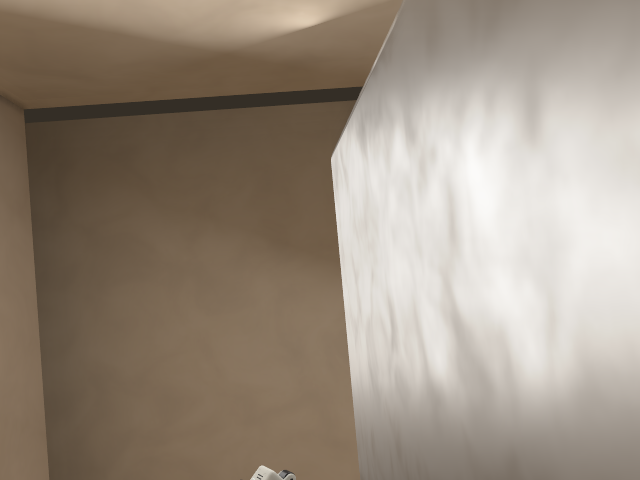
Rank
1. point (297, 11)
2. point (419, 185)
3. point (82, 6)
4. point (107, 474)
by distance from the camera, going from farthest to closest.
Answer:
point (107, 474) → point (297, 11) → point (82, 6) → point (419, 185)

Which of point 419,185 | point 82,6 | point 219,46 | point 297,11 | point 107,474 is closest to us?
point 419,185

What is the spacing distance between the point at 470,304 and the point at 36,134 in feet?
11.57

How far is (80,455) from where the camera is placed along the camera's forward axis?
3.22 meters

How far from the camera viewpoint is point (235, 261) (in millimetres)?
3331

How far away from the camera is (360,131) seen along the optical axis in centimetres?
48.1

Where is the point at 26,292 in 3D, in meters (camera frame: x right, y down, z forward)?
(-1.373, 0.246, 2.728)

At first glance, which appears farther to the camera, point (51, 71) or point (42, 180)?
point (42, 180)

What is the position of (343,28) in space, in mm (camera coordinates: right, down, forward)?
(90, -812, 2237)

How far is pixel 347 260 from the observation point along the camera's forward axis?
0.65 m

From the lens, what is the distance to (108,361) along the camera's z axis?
325.5 cm

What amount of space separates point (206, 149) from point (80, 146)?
70.6cm

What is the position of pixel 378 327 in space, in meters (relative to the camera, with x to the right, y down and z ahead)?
(0.048, 0.071, 0.476)

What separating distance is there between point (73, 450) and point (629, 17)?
3.62 m

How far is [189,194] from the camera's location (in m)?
3.33

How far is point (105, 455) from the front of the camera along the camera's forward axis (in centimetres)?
322.9

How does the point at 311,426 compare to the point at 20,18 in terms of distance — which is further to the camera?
the point at 311,426

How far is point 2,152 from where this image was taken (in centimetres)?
260.7

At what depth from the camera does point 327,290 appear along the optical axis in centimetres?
335.9

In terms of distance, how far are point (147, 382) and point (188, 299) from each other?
1.681ft

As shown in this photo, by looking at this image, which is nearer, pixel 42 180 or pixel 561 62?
pixel 561 62

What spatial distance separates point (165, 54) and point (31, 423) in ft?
5.77

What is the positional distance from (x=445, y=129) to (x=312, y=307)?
3.13 m
